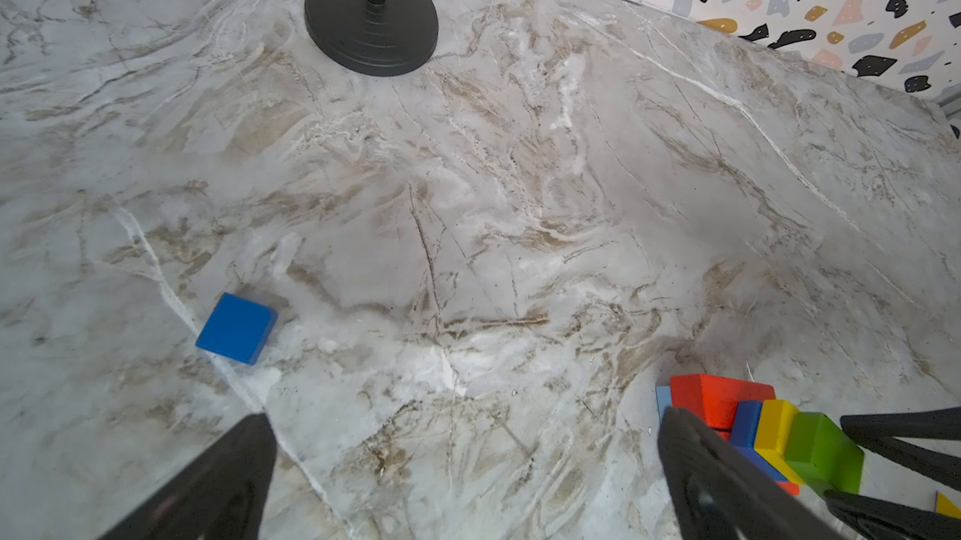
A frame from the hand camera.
Moving your eyes downward from the top of the picture, which do you hit first: the blue block at (239, 323) or the yellow block at (778, 412)?
the blue block

Which direction, right or left, should a viewer glance to move from the blue block at (239, 323) over to the yellow block at (778, 412) in this picture?
right

When the yellow block at (778, 412) is dragged toward the photo's centre, which side of it leads, left or right?
left

Starting at the lime-green wooden block at (824, 456) and applying the offset to the blue block at (239, 323) twice, on which side of the blue block at (239, 323) do you land, right or left?
left

Suppose the lime-green wooden block at (824, 456) and a cup placed at the exact middle of the image trade positions. Which way does the lime-green wooden block at (824, 456) travel, left or right?
left

